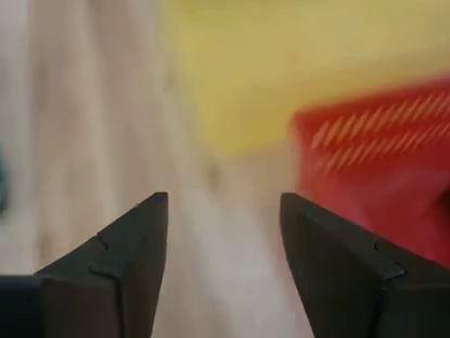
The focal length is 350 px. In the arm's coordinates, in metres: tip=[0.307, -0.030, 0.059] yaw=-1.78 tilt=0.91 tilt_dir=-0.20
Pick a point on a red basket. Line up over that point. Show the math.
Red basket: pixel (391, 146)
Going straight down, the gripper lands at: (215, 264)
Gap right in the picture: about 0.099 m
Gap up in the picture: about 0.060 m
Picture right, in the arm's axes = (cos(yaw), sin(yaw)) = (cos(-1.78), sin(-1.78)) = (-0.208, -0.978)
Picture up, in the arm's axes = (-sin(yaw), cos(yaw)) = (0.978, -0.208)
Move = gap right * picture right + gap up * picture up = 0.099 * (-0.208, -0.978) + 0.060 * (0.978, -0.208) = (0.038, -0.109) m
New position = tip + move = (0.307, -0.030) + (0.038, -0.109) = (0.345, -0.139) m
Length of the move = sqrt(0.038^2 + (-0.109)^2) = 0.115 m
Already lined up (within 0.02 m)? 0.115 >= 0.02, so no
